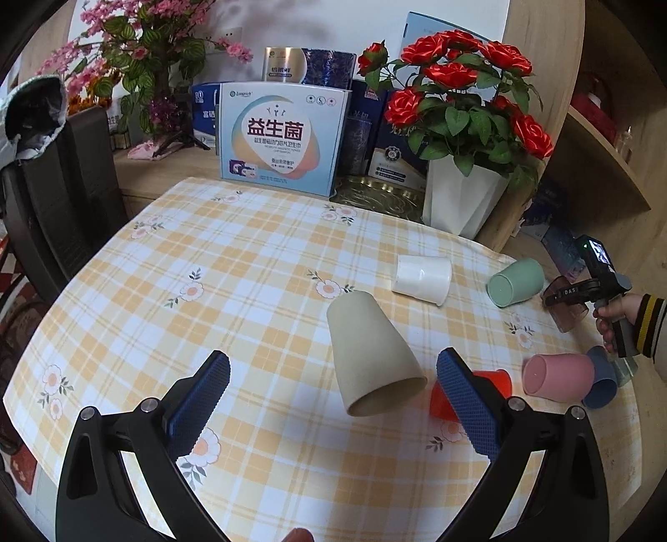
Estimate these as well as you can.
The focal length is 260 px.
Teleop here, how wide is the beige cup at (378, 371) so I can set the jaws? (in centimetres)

6.2

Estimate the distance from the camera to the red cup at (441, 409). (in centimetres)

19.4

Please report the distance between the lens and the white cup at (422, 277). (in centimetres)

29.3

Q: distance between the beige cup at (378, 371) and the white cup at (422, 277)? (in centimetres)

15.4

